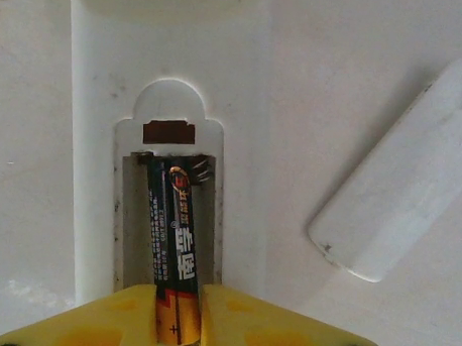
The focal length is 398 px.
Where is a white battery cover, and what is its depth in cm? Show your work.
Position in the image: (407, 185)
Endpoints: (382, 138), (451, 201)
Apparent size = √((451 - 382)² + (201 - 138)²) = 93 px
Actual size ≈ 2.5 cm
Distance = focal length × actual size / apparent size = 398 × 2.5 / 93 = 10.7 cm
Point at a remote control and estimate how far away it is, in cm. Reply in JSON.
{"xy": [171, 72], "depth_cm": 9.0}
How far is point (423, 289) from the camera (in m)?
0.113
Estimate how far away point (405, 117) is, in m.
0.106
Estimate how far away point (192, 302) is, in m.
0.089
